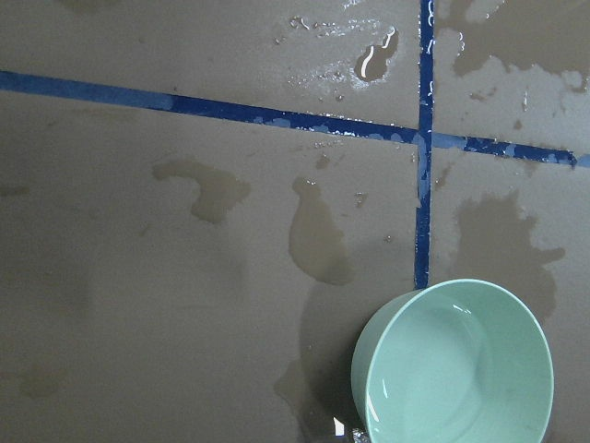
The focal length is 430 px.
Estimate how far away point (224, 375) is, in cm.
23.8
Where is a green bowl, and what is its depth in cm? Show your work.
Position in the image: (452, 360)
Opposite edges: (353, 361), (550, 361)
Apparent size = 550 - 353 = 197 px
Physical size ≈ 11.7 cm
Distance = focal length · physical size / apparent size = 430 · 11.7 / 197 = 25.5 cm
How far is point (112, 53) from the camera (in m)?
0.227
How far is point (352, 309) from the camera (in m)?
0.261
